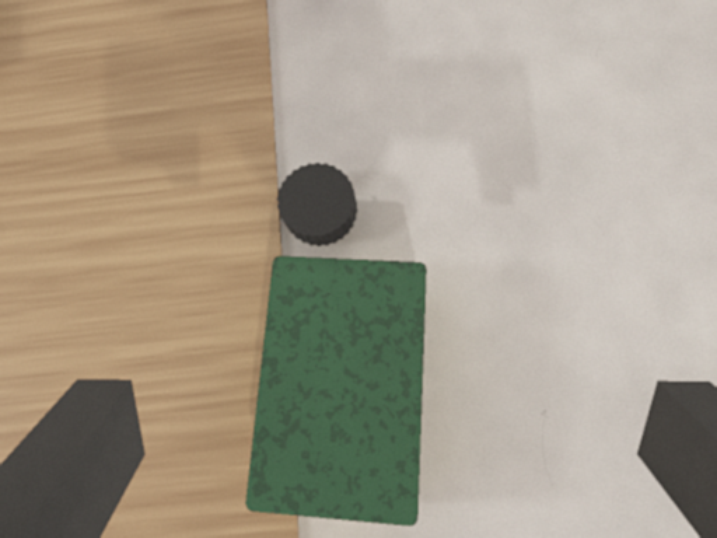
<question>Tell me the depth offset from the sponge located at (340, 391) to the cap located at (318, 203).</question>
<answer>The depth of the cap located at (318, 203) exceeds that of the sponge located at (340, 391) by 0.037 m.</answer>
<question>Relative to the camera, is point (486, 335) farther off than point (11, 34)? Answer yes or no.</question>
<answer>No.</answer>
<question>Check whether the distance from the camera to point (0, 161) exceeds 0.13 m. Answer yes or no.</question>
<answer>Yes.</answer>
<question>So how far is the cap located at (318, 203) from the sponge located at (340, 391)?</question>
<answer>Straight-line distance, the cap located at (318, 203) to the sponge located at (340, 391): 0.078 m.</answer>
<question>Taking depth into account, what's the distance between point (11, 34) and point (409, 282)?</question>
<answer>The distance of point (11, 34) from point (409, 282) is about 0.242 m.</answer>
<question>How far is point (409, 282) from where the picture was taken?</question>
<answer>The camera sees point (409, 282) at a depth of 0.170 m.</answer>
